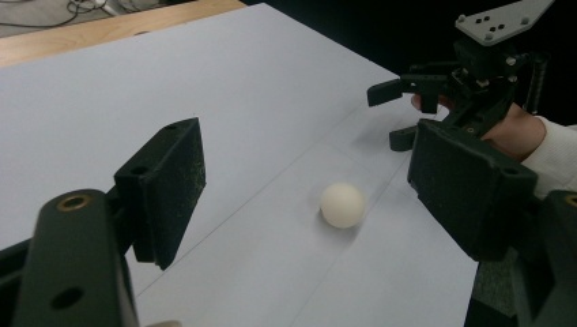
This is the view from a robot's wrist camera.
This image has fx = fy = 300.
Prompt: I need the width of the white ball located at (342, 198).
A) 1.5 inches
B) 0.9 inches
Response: A

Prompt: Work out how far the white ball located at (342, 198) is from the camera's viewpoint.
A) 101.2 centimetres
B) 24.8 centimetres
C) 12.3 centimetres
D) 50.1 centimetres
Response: B

